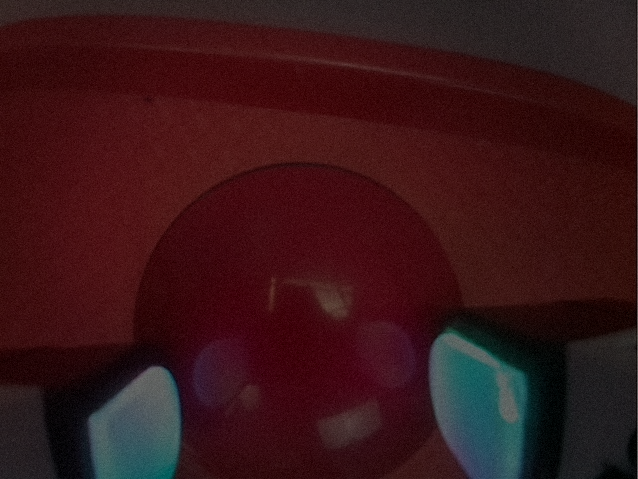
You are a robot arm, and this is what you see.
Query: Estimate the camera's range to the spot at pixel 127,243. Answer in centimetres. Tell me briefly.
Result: Depth: 9.8 centimetres.
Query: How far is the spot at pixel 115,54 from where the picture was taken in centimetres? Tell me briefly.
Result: Depth: 9.3 centimetres.
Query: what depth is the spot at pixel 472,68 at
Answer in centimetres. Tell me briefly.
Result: Close to 9.6 centimetres.
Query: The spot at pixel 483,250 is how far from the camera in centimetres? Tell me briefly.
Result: Depth: 10.3 centimetres.
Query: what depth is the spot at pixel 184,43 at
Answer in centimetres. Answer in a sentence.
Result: That's 9.2 centimetres.
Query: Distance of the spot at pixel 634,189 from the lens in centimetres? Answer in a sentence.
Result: The spot at pixel 634,189 sits about 10.8 centimetres away.
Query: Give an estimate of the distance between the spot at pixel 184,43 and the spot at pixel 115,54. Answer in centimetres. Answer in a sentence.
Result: My estimate is 2.2 centimetres.
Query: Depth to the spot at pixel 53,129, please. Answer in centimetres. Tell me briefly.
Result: Roughly 10.1 centimetres from the viewpoint.
